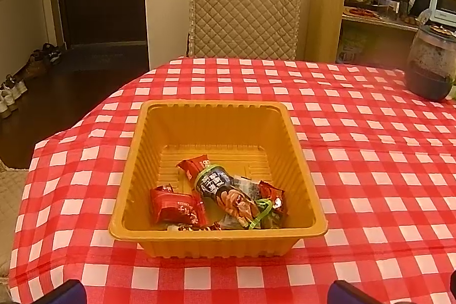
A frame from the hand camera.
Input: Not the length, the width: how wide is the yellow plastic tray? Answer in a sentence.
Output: I'd put it at 21.1 centimeters.
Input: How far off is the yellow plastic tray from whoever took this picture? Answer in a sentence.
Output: That's 55.5 centimeters.
